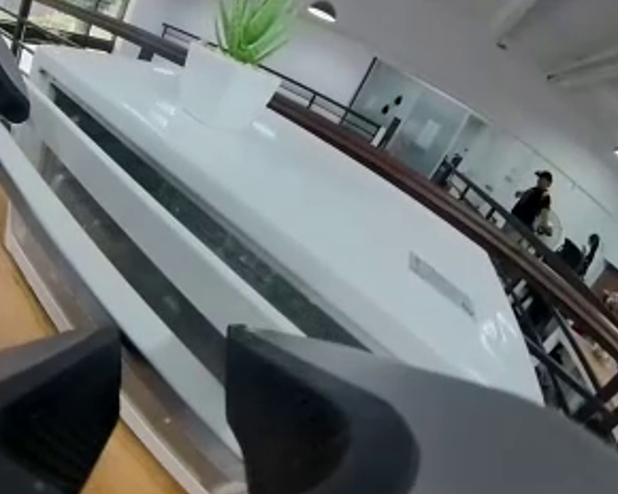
> Looking at this photo, what's the depth of pixel (452,88) in cm? Leave out the unit.
494.5
> So how far away from us is pixel (307,39) in this picture in cm? Leave out the unit.
503.2
> what is distance of pixel (448,37) to the camera
In cm, please. Leave out the unit.
455.2
> what depth is pixel (252,79) at
In cm, please. Leave out the unit.
17.9
> Say the depth of pixel (324,307). In cm, please. Leave out the unit.
16.0
> Length of the straight line joining pixel (307,39) and pixel (452,88) in cm? Leave out the unit.
250.0
> If I'm looking through this camera, how far away is pixel (69,384) in cm? Leave out the unit.
6.2
